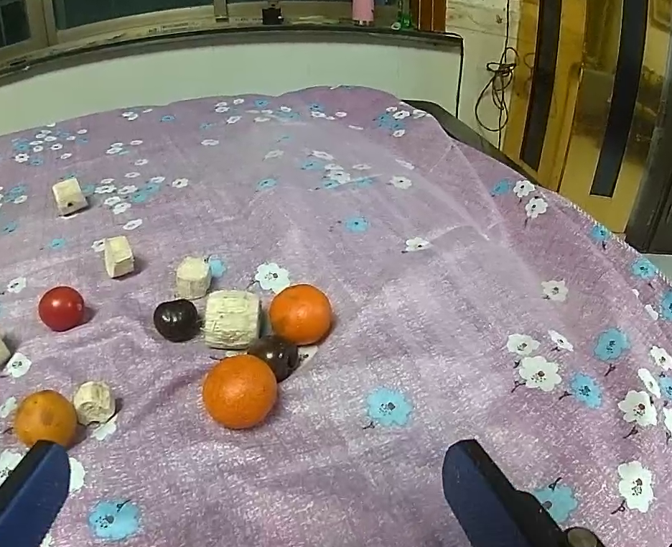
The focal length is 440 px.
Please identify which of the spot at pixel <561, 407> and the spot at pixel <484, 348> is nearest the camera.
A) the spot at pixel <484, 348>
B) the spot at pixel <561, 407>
B) the spot at pixel <561, 407>

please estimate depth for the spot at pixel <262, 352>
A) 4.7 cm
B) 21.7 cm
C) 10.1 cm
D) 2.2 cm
B) 21.7 cm

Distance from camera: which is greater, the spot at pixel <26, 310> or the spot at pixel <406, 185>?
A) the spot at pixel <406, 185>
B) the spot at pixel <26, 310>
A) the spot at pixel <406, 185>

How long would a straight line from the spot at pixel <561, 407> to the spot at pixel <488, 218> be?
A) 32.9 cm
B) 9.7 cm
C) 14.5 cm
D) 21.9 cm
D) 21.9 cm

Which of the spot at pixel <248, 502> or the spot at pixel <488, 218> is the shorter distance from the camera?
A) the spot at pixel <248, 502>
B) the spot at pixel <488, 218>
A) the spot at pixel <248, 502>

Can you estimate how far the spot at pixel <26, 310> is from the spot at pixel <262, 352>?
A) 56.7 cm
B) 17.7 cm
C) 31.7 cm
B) 17.7 cm

